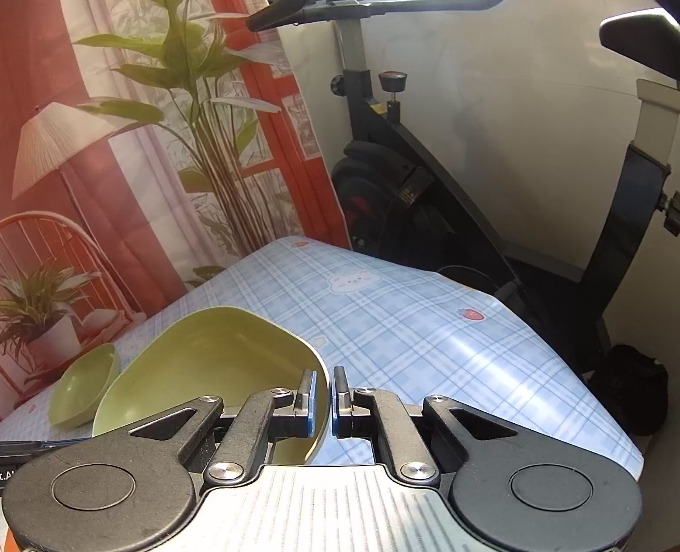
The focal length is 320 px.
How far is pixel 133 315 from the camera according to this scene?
0.583 meters

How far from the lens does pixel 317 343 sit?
328 mm

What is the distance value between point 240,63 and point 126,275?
0.471m

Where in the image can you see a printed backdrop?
[119,146]

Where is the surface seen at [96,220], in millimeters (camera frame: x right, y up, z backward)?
(-446, 112, -475)

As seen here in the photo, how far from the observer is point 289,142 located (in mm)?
623

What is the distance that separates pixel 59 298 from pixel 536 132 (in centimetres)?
106.6

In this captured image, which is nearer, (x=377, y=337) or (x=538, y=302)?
(x=377, y=337)

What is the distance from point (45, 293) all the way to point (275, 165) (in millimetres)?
542

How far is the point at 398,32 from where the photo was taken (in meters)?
0.718

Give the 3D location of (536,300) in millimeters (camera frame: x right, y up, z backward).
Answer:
(343, -37, -497)

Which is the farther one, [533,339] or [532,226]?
[532,226]

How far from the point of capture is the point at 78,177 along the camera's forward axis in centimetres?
42.5

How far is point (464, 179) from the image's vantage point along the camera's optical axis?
0.844 meters

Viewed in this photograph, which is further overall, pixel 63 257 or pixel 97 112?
pixel 63 257

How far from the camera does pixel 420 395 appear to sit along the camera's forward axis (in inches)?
9.60

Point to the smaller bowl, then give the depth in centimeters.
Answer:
(82, 387), 36.3 centimeters

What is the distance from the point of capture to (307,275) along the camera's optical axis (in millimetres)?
441

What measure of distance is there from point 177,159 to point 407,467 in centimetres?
61.9
